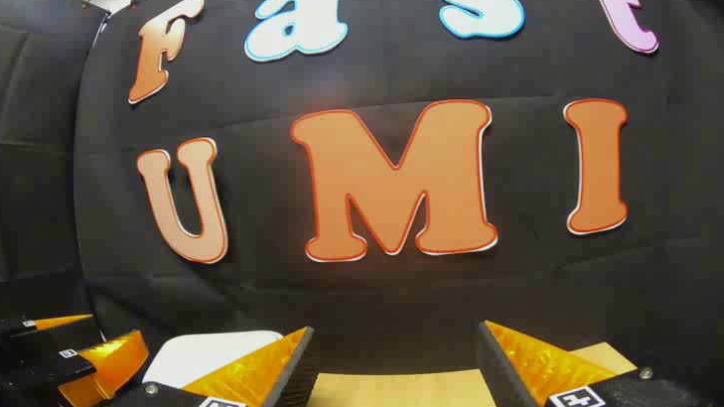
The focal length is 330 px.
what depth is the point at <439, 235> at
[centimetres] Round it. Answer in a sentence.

The point at <439, 235> lies at roughly 64 centimetres from the camera.

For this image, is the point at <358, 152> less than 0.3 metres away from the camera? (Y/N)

N

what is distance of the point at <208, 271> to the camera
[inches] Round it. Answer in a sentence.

The point at <208, 271> sits 29 inches from the camera.

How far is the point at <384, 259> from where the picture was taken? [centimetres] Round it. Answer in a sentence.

The camera sees the point at <384, 259> at a depth of 67 centimetres.

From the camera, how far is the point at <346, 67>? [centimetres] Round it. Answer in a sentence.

Along the camera's viewing axis, the point at <346, 67> is 62 centimetres out.

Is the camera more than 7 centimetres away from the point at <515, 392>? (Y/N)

Y

